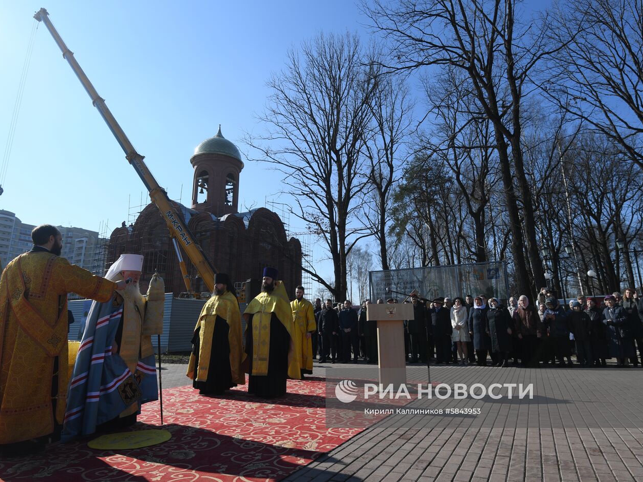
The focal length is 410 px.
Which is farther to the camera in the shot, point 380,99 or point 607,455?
point 380,99

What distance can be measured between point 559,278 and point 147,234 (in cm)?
2908

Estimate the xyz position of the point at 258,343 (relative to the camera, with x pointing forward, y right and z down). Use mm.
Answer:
(6424, -983, 1586)

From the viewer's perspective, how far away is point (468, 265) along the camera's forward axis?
14.1m

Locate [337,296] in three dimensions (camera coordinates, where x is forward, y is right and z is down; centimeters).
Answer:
(1629, 64, 221)

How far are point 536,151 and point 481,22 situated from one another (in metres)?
11.6

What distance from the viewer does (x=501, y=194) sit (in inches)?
881

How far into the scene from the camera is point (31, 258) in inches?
152

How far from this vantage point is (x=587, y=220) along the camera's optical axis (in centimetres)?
2506

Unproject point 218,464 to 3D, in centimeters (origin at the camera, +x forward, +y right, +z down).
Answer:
(329, -82, 177)

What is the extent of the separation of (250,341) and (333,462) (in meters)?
3.53

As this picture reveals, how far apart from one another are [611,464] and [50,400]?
473 centimetres

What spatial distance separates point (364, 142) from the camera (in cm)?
1790

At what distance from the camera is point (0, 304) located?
3.75 m

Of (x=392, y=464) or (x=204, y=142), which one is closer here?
(x=392, y=464)

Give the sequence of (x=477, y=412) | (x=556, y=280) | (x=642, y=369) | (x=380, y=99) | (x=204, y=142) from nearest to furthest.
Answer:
(x=477, y=412) → (x=642, y=369) → (x=380, y=99) → (x=556, y=280) → (x=204, y=142)

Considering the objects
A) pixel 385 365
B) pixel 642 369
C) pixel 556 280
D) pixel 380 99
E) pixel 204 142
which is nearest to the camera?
pixel 385 365

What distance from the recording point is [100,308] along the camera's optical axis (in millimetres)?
4477

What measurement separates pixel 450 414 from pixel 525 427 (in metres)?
0.93

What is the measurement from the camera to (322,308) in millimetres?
12969

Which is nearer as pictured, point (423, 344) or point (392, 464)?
point (392, 464)

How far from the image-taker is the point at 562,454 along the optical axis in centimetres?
342

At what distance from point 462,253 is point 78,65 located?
27.1 metres
